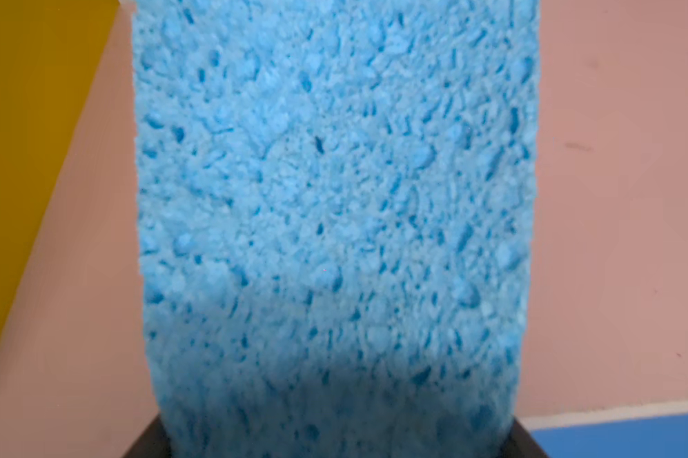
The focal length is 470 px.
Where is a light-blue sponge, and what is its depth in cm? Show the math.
Position in the image: (332, 158)
Opposite edges: (139, 246), (530, 246)
Size in the image = 530 - 139 = 391 px
True size ~ 6.3 cm
Depth = focal length * true size / size in the image = 470 * 6.3 / 391 = 7.6 cm
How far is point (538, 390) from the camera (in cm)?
11.4
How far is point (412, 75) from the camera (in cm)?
7.3
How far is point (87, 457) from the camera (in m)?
0.118
